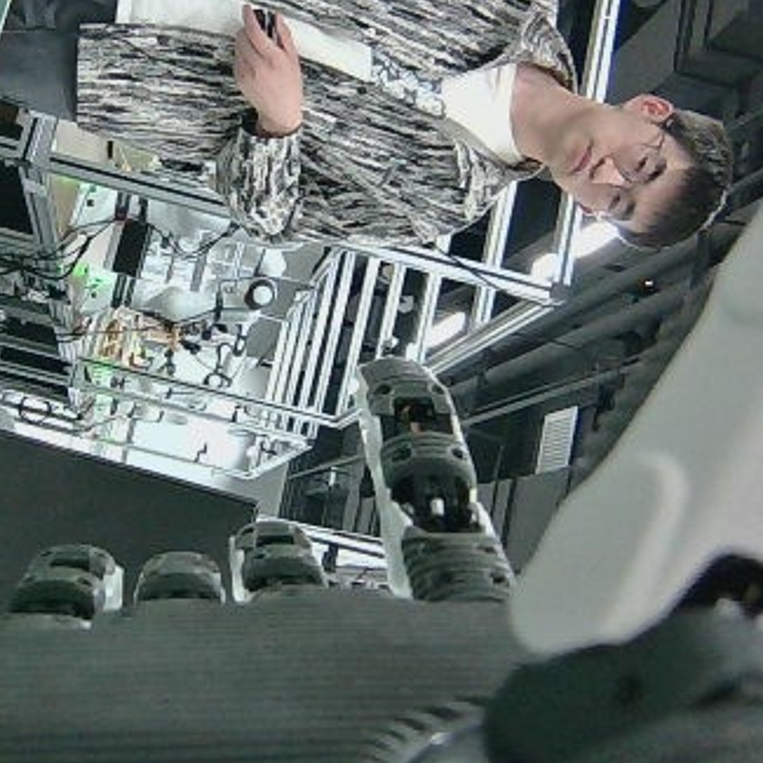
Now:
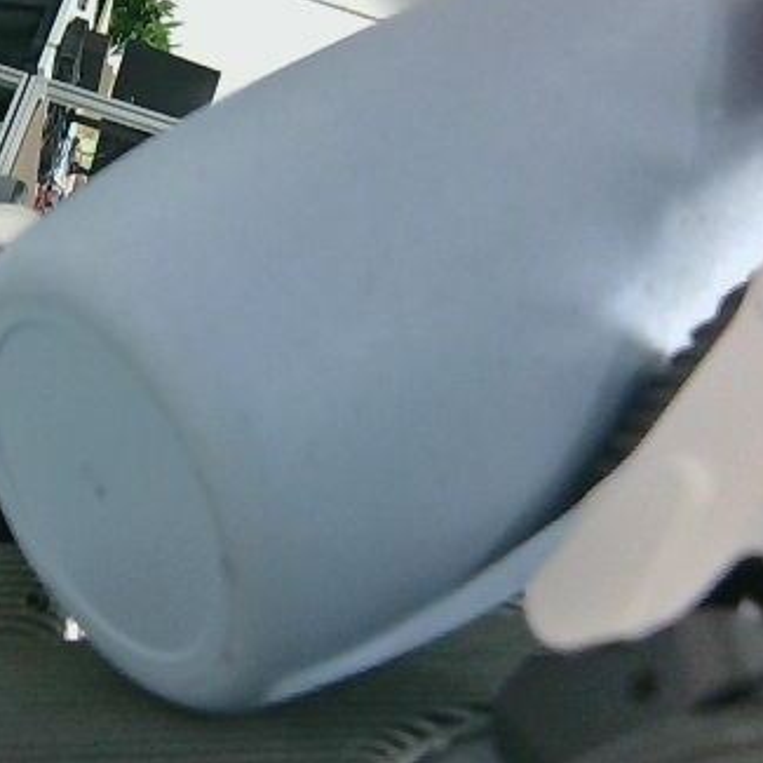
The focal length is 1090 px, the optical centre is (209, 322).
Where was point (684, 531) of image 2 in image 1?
moved
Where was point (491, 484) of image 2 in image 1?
out of view
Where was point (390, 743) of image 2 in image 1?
on the gripper
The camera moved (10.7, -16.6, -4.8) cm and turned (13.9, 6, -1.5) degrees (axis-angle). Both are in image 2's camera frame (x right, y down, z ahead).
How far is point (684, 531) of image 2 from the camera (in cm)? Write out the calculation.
Same point in image 1: it moved, so can't triangulate
Depth by eye ≈ 9.6 cm
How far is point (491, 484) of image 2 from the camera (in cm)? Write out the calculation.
Same point in image 1: out of view, so can't triangulate
Depth by eye ≈ 12.7 cm
